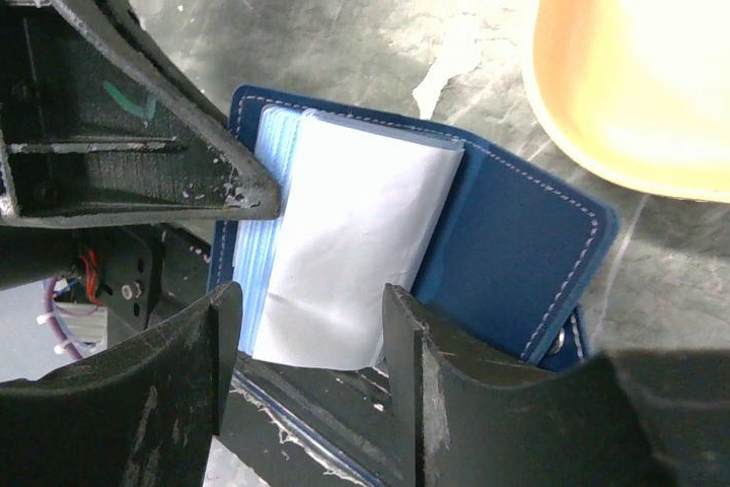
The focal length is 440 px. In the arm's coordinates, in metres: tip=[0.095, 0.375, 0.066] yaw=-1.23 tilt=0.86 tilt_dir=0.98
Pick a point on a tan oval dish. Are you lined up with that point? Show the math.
Tan oval dish: pixel (638, 63)
Where the gripper would land if lowered vertically: (324, 290)
Gap right in the picture: about 0.082 m
Gap up in the picture: about 0.075 m
Picture right, in the arm's axes = (cos(yaw), sin(yaw)) = (cos(-1.23), sin(-1.23)) = (0.334, -0.942)
Picture up, in the arm's axes = (-sin(yaw), cos(yaw)) = (0.942, 0.334)
Move = gap right * picture right + gap up * picture up = 0.082 * (0.334, -0.942) + 0.075 * (0.942, 0.334) = (0.098, -0.052) m
New position = tip + move = (0.095, 0.375) + (0.098, -0.052) = (0.193, 0.323) m
Length of the move = sqrt(0.098^2 + (-0.052)^2) = 0.111 m
Lined up (within 0.02 m)? 0.111 >= 0.02, so no
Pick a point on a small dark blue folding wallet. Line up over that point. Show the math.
Small dark blue folding wallet: pixel (524, 233)
Where the gripper would land if lowered vertically: (324, 290)
Gap right in the picture: about 0.061 m
Gap up in the picture: about 0.025 m
Picture right, in the arm's axes = (cos(yaw), sin(yaw)) = (cos(-1.23), sin(-1.23)) = (0.334, -0.942)
Picture up, in the arm's axes = (-sin(yaw), cos(yaw)) = (0.942, 0.334)
Move = gap right * picture right + gap up * picture up = 0.061 * (0.334, -0.942) + 0.025 * (0.942, 0.334) = (0.044, -0.049) m
New position = tip + move = (0.095, 0.375) + (0.044, -0.049) = (0.139, 0.326) m
Length of the move = sqrt(0.044^2 + (-0.049)^2) = 0.066 m
Already lined up (within 0.02 m)? 0.066 >= 0.02, so no
